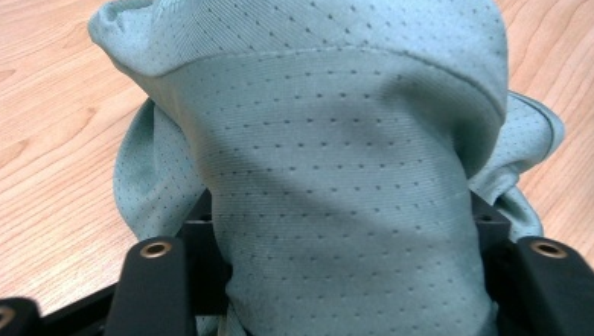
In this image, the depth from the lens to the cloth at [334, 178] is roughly 6 centimeters.
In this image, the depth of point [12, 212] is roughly 14 centimeters.
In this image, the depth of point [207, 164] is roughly 7 centimeters.
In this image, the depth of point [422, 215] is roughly 6 centimeters.
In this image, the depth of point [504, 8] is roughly 24 centimeters.
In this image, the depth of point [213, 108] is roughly 6 centimeters.
